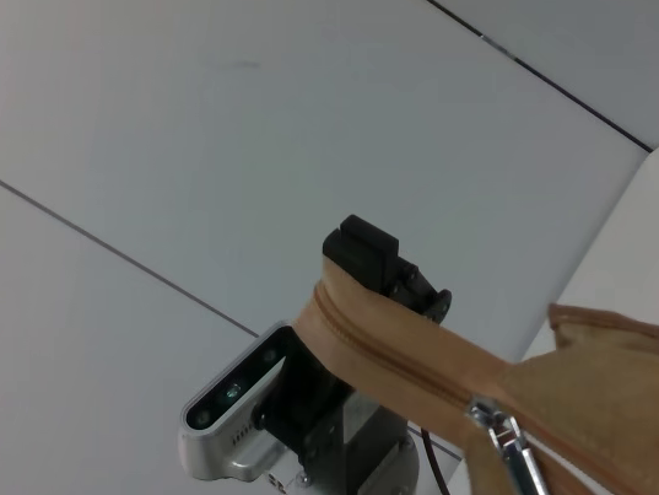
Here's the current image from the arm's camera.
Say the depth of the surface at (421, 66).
82.5cm
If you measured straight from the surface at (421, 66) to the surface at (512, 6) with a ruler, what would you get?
11.3cm
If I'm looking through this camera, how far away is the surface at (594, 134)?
85.0cm
